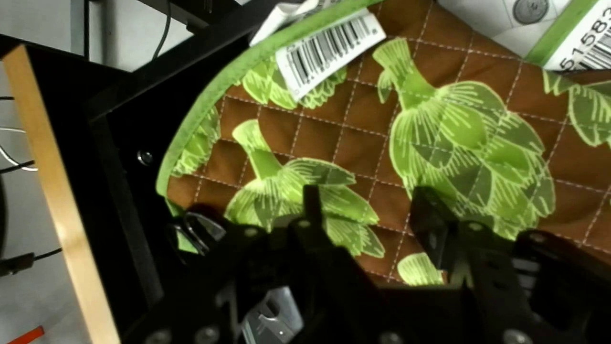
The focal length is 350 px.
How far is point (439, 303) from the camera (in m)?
0.091
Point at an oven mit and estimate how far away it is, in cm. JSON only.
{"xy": [363, 144], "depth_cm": 16.7}
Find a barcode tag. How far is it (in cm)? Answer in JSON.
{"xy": [329, 52], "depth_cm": 15.8}
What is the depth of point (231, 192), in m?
0.186
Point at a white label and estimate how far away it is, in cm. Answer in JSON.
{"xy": [579, 46], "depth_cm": 15.1}
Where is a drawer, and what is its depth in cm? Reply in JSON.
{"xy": [60, 200], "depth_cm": 17.7}
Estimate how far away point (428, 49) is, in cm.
15.1
